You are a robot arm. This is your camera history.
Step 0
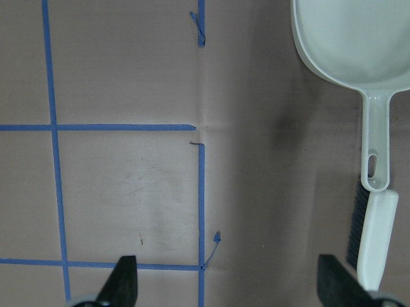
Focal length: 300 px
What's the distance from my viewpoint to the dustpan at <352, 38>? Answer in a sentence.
The camera is separated from the dustpan at <352, 38> by 435 mm.
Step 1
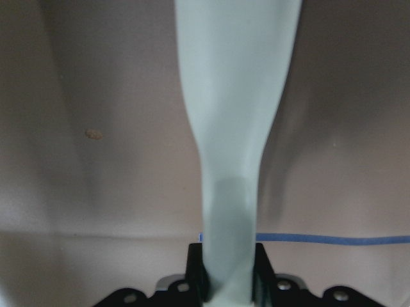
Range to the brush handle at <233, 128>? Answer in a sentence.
The brush handle at <233, 128> has a depth from the camera of 127 mm.
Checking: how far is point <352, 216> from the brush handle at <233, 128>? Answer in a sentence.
Point <352, 216> and the brush handle at <233, 128> sit about 163 mm from each other.
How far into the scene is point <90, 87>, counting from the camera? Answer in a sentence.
Point <90, 87> is at a depth of 162 mm.
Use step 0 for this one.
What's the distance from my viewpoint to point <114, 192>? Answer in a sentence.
Relative to the camera, point <114, 192> sits at a depth of 497 mm.
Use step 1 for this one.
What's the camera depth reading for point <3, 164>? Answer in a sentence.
Point <3, 164> lies at roughly 189 mm from the camera.
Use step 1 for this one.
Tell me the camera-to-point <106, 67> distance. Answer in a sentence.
Point <106, 67> appears at a camera distance of 156 mm.
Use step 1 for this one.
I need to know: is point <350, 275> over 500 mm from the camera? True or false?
False.
